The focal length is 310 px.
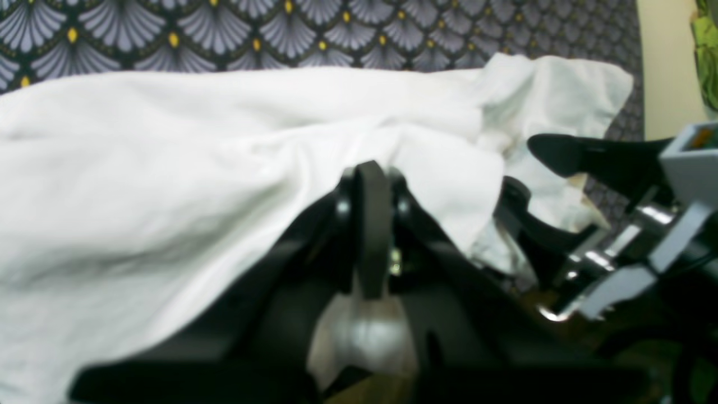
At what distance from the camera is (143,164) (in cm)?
12.9

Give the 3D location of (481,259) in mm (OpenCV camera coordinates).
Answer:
(88, 41, 231)

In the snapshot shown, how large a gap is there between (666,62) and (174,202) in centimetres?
61.9

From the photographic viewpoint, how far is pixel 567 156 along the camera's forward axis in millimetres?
245

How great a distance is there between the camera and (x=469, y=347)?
61 mm

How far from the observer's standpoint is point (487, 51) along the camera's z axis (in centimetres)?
24.0

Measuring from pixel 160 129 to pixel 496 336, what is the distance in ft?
0.508

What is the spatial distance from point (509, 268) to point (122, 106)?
26.1 cm

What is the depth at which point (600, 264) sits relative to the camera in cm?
17.8

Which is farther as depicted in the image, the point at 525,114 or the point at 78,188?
the point at 525,114

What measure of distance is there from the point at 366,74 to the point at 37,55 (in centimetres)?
14.9

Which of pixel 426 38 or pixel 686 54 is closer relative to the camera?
pixel 426 38

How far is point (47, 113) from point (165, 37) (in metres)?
0.058

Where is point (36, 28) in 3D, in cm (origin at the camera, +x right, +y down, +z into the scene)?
(-13.3, -7.2, 12.0)

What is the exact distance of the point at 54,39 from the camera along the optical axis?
12.2 cm

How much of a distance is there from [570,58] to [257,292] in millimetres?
364

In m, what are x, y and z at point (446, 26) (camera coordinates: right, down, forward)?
(0.059, -0.129, 0.219)

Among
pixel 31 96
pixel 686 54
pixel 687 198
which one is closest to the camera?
pixel 31 96

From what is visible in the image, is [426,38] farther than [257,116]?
Yes

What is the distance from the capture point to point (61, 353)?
0.387 ft

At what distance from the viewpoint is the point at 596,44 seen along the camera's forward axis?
0.322 metres

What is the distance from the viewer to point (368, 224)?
9.4cm

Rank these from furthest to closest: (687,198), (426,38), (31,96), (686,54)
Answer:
(686,54)
(426,38)
(687,198)
(31,96)
